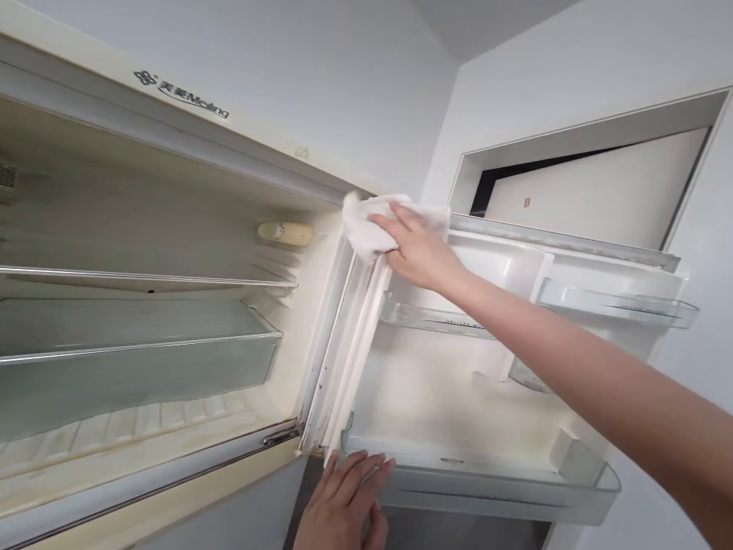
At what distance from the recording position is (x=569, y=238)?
0.360 m

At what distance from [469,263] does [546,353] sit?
22.0 cm

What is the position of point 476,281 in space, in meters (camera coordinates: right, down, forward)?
(0.110, 0.008, 0.230)

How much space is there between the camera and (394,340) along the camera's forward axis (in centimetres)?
39.5

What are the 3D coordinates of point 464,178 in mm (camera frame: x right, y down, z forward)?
(546, -712, 1295)

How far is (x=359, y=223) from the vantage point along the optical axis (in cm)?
28.7

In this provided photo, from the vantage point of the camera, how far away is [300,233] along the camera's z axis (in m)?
0.482

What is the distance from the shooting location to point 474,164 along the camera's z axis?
1.283 metres

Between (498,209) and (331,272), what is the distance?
54.29 inches

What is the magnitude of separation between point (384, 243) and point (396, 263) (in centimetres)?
3.5

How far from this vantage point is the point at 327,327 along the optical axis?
433 millimetres

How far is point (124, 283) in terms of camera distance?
635mm

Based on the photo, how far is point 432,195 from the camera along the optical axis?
52.06 inches

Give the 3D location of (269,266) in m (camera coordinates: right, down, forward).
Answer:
(-0.247, -0.030, 0.620)

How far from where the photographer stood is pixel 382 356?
0.400m

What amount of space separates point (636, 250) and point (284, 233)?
624 mm

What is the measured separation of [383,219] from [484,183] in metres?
1.438

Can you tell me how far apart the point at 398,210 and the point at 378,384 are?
37.5cm
